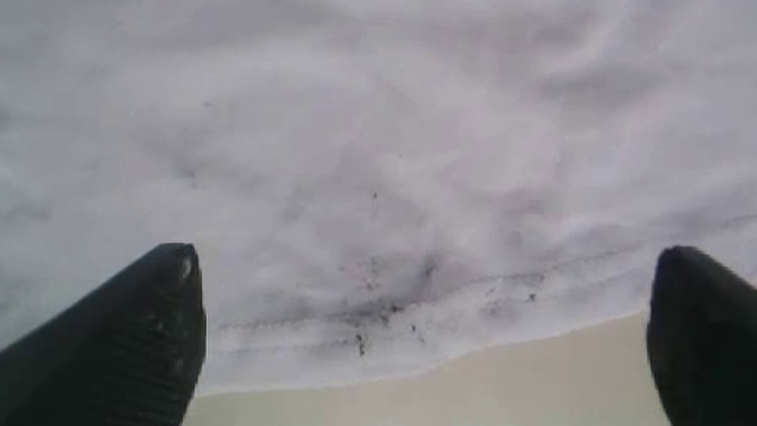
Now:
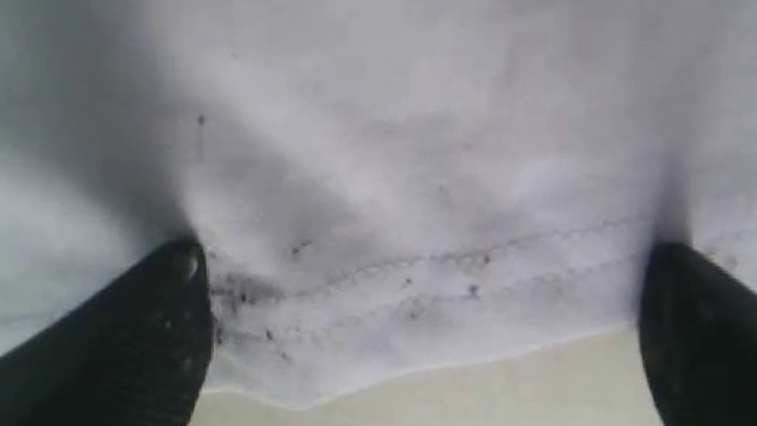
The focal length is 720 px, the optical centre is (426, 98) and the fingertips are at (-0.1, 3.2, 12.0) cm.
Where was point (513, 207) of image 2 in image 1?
[559, 245]
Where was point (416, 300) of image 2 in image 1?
[496, 302]
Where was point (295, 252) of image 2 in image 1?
[426, 274]
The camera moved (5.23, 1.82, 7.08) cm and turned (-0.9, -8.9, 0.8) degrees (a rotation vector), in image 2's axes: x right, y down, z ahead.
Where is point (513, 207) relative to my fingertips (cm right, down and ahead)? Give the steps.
Same point in image 1: (559, 245)
Lens distortion: small
Without the rotation = (559, 245) rotated by (0.9, 8.9, -0.8) degrees = (681, 236)
Parallax in x = 681 - 513 = 168 px
Pixels from centre = 681 - 426 = 255 px
Depth = (focal length * move right - pixels from centre * move ahead) / parallax = (720 * 5.23 - 255 * 7.08) / 168 = (3765.6 - 1805.4) / 168 = 1960.2 / 168 = 11.7 cm
Right of the camera = (x - centre x) * depth / focal length = (513 - 426) * 11.7 / 720 = 1.4 cm
Down from the camera = (y - centre y) * depth / focal length = (207 - 98) * 11.7 / 720 = 1.8 cm
Offset = (right, down, depth) - fingertips = (1.4, 1.8, 11.7) - (-0.1, 3.2, 12.0) = (1.5, -1.4, -0.3) cm
Is that point where the fingertips would close? maybe
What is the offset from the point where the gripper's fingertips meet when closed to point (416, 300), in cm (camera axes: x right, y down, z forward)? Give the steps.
Same point in image 1: (496, 302)
Lens distortion: small
Without the rotation = (496, 302) rotated by (0.9, 8.9, -0.8) degrees = (614, 294)
Parallax in x = 614 - 416 = 198 px
Pixels from centre = 614 - 426 = 188 px
Depth = (focal length * move right - pixels from centre * move ahead) / parallax = (720 * 5.23 - 188 * 7.08) / 198 = (3765.6 - 1331.04) / 198 = 2434.56 / 198 = 12.3 cm
Right of the camera = (x - centre x) * depth / focal length = (416 - 426) * 12.3 / 720 = -0.2 cm
Down from the camera = (y - centre y) * depth / focal length = (300 - 98) * 12.3 / 720 = 3.5 cm
Offset = (right, down, depth) - fingertips = (-0.2, 3.5, 12.3) - (-0.1, 3.2, 12.0) = (-0.1, 0.3, 0.3) cm
Is that point where the fingertips would close? yes
